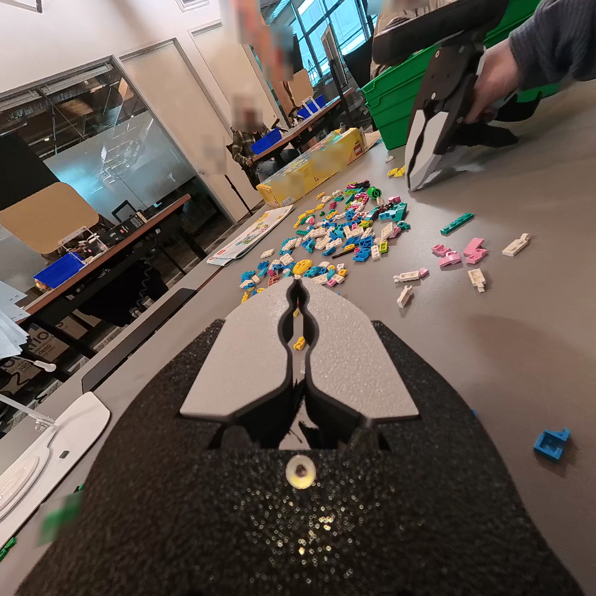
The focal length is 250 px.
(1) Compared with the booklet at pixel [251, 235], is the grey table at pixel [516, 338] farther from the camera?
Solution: no
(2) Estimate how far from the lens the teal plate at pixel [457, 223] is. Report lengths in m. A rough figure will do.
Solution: Depth: 0.25 m.
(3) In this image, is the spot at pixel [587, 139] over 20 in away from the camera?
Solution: no
